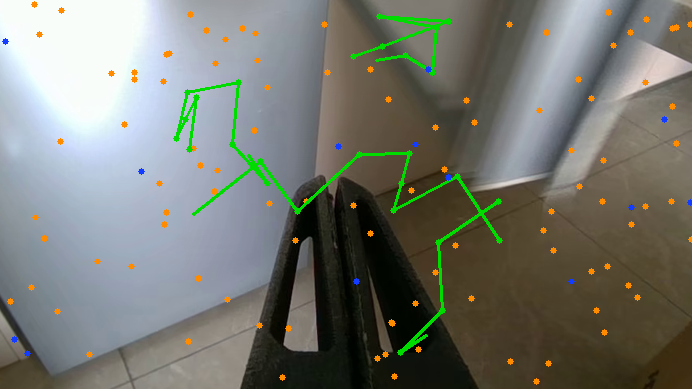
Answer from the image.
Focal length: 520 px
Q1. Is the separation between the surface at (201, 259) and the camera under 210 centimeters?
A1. yes

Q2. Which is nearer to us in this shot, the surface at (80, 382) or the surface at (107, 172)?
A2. the surface at (107, 172)

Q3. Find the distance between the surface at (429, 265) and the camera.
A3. approximately 131.6 centimeters

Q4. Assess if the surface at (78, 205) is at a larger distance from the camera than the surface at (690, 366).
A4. no

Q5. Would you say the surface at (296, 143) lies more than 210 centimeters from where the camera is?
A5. no

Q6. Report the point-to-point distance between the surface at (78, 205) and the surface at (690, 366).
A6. approximately 103.3 centimeters

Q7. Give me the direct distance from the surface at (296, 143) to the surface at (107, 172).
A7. approximately 34.3 centimeters

